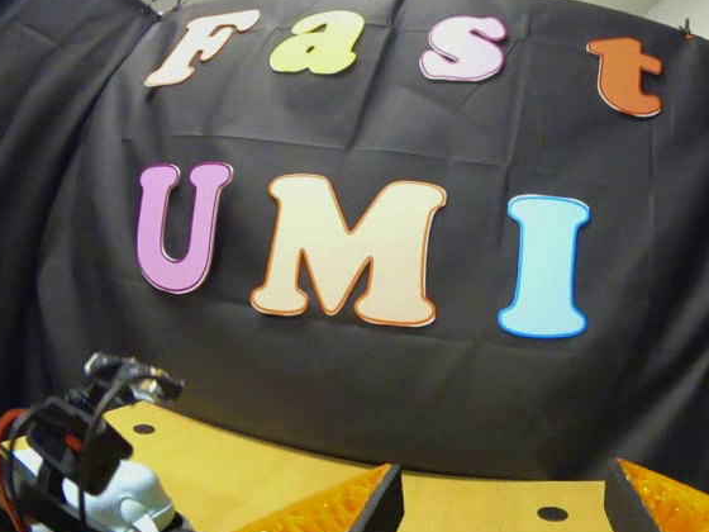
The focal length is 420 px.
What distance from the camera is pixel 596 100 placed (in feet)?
2.412

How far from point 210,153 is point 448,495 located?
3.193 feet

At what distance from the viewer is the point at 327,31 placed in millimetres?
911

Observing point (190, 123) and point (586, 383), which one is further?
point (190, 123)

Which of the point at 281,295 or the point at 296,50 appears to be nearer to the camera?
the point at 281,295

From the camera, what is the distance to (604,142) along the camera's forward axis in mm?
723

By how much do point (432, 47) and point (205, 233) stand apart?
701 mm

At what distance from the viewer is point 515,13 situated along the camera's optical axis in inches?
32.04

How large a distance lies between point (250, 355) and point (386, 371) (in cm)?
29.3

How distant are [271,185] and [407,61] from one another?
0.446 meters

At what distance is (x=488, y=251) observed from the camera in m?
0.747

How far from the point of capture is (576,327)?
2.246 feet

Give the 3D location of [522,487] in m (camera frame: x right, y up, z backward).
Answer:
(0.302, -0.517, -0.660)

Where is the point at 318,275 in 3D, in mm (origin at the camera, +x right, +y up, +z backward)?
(-72, -20, -801)

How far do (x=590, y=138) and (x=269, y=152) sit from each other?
709 millimetres

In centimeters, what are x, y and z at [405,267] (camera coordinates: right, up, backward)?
(9.8, -0.4, -77.1)

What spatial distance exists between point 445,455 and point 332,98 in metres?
0.906

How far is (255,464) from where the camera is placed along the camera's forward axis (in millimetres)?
730

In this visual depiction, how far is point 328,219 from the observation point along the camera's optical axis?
2.663ft

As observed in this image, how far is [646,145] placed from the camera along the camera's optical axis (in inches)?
27.60

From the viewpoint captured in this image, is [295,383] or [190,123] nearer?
[295,383]
